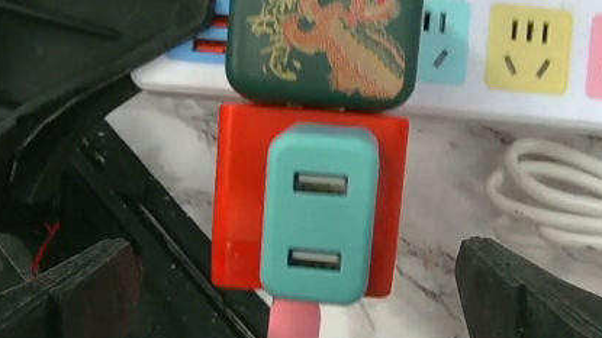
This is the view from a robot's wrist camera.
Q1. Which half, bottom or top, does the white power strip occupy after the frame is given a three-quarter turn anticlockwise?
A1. Bottom.

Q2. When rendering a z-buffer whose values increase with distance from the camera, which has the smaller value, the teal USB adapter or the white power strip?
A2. The teal USB adapter.

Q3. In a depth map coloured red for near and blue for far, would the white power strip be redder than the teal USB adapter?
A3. No.

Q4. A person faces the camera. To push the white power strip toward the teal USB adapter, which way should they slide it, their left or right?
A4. Right.

